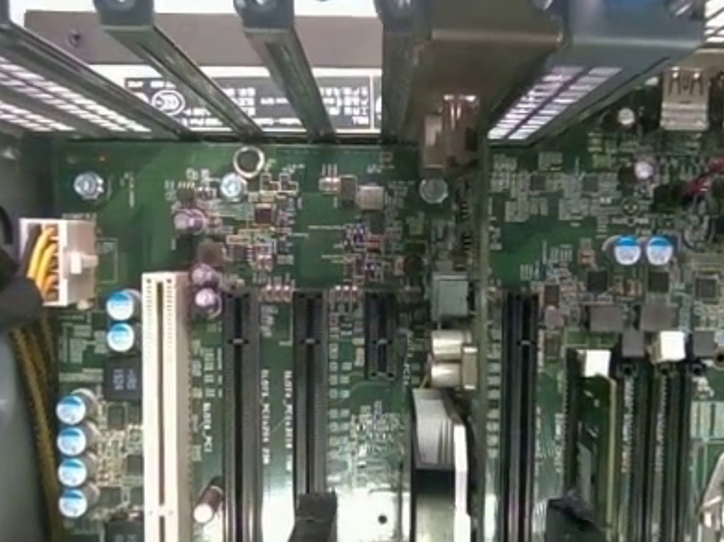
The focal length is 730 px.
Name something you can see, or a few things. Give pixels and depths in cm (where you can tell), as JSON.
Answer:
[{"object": "gpu", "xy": [443, 518]}, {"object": "motherboard", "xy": [319, 448], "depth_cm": 21.6}]

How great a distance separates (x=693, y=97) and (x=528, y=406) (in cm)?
9.9

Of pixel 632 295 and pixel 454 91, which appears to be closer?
pixel 454 91

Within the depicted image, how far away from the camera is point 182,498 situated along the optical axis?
20.9cm

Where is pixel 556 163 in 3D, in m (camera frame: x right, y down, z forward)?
(0.058, -0.032, 0.213)

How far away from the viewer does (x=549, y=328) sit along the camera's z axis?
0.213 metres

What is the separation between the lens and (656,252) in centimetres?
20.4

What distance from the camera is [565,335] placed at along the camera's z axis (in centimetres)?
21.4

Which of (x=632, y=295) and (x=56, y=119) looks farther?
(x=632, y=295)

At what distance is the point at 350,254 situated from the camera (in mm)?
215

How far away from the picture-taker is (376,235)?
215mm

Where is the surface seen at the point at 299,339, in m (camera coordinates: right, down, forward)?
(-0.018, 0.020, 0.215)

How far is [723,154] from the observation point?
211 millimetres

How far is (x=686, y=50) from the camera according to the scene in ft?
0.350

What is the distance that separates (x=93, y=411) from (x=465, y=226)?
0.395 ft

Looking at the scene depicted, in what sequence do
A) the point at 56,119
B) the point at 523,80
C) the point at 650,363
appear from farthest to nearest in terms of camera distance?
the point at 650,363 > the point at 56,119 > the point at 523,80

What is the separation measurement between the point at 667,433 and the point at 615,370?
0.029m

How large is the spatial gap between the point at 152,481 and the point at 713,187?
0.183 meters
